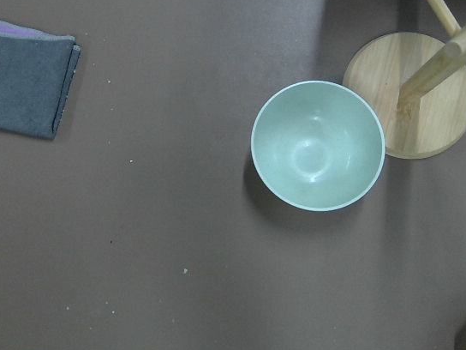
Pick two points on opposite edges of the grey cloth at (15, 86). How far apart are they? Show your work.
Real span ≈ 12.9 cm
Endpoints: (7, 130), (26, 27)
Span in the image = √((26 - 7)² + (130 - 27)²) = 105 px
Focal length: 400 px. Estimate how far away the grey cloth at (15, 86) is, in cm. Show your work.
Depth = focal length · real span / span in the image = 400 · 12.9 / 105 = 49.1 cm
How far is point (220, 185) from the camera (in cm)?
44.8
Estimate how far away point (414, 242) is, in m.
0.430
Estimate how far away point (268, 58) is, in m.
0.475
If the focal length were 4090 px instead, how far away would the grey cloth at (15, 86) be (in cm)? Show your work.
Depth = focal length · real span / span in the image = 4090 · 12.9 / 105 = 502.5 cm
